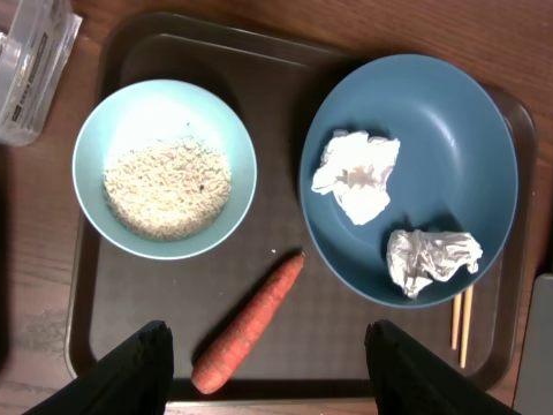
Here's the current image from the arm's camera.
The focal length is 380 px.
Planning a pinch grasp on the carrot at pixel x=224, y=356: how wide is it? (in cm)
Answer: 2 centimeters
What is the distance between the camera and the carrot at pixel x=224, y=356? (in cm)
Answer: 28 centimeters
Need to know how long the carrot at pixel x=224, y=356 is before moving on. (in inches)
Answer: 5 inches
